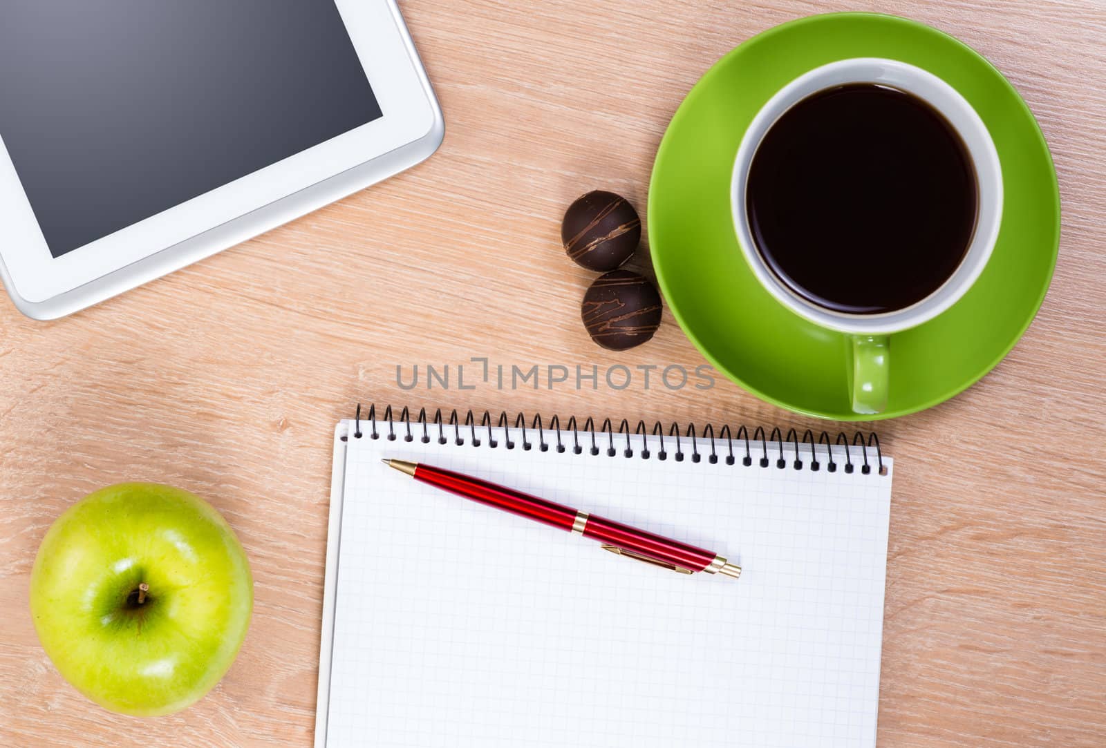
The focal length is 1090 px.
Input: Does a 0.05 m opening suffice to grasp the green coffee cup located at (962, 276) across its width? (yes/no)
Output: No
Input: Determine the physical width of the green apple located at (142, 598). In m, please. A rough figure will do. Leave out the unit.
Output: 0.08
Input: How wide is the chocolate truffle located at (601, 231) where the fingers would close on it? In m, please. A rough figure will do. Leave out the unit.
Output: 0.03
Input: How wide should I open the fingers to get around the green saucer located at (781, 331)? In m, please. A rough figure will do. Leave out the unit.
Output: 0.14
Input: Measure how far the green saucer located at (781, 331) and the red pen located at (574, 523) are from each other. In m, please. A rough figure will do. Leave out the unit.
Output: 0.10
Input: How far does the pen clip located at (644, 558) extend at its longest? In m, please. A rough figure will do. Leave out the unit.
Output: 0.04
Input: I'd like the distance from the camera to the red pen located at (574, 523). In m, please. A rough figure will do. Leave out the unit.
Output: 0.41
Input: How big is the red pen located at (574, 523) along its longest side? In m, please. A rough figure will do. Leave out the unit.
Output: 0.14
